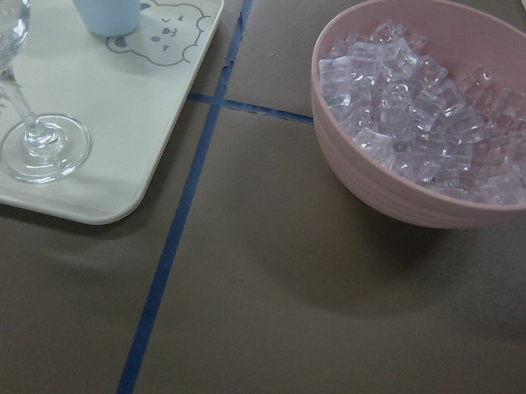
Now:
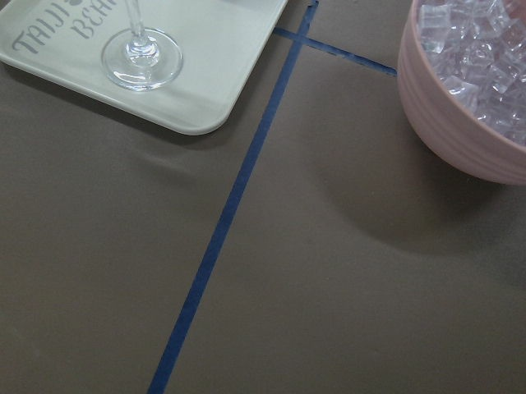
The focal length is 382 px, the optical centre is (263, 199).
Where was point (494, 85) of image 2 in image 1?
[418, 124]
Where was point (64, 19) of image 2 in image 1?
out of view
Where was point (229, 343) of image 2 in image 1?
out of view
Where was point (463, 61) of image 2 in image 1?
[382, 105]
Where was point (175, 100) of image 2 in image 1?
[85, 187]
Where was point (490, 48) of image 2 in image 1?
[406, 88]
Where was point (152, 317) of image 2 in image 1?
out of view
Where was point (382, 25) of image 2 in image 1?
[301, 76]
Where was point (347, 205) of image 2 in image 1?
[284, 275]
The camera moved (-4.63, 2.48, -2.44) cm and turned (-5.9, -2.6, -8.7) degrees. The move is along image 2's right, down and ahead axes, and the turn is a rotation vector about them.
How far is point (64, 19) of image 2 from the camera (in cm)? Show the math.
Same point in image 1: out of view, so can't triangulate
Depth ≈ 35.3 cm
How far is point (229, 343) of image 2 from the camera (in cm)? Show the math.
Same point in image 1: out of view, so can't triangulate
Depth ≈ 26.3 cm
